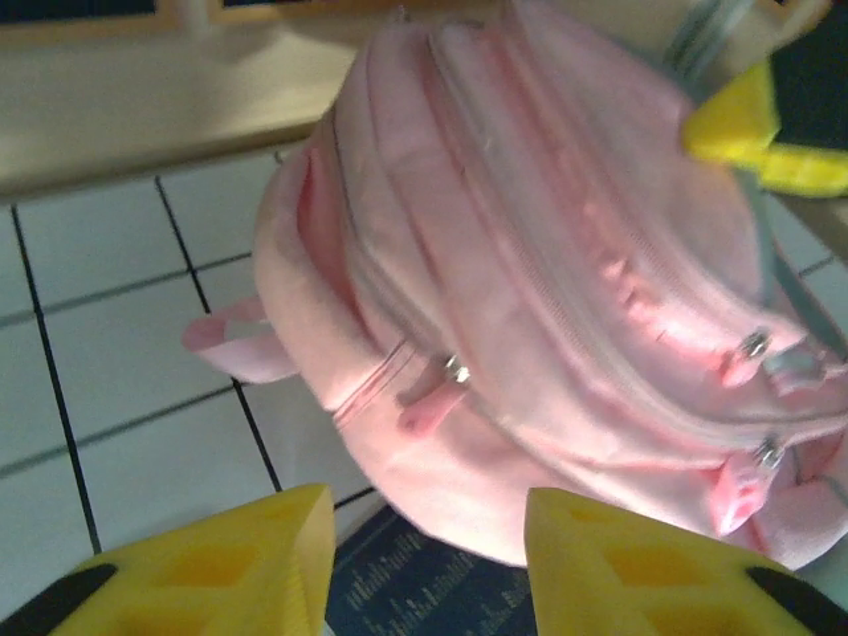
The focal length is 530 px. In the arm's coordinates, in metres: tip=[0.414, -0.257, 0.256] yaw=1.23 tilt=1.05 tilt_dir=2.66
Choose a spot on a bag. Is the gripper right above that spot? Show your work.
Bag: pixel (555, 265)
Going straight down, the gripper lands at: (327, 609)
Gap right in the picture: about 0.063 m
Gap up in the picture: about 0.107 m
Picture right, in the arm's axes = (cos(yaw), sin(yaw)) = (cos(1.23), sin(1.23)) = (0.334, 0.942)
Picture up, in the arm's axes = (-sin(yaw), cos(yaw)) = (-0.942, 0.334)
Move = gap right * picture right + gap up * picture up = 0.063 * (0.334, 0.942) + 0.107 * (-0.942, 0.334) = (-0.080, 0.095) m
New position = tip + move = (0.414, -0.257) + (-0.080, 0.095) = (0.334, -0.162) m
Length of the move = sqrt((-0.080)^2 + 0.095^2) = 0.124 m
Lined up (within 0.02 m)? 0.124 >= 0.02, so no
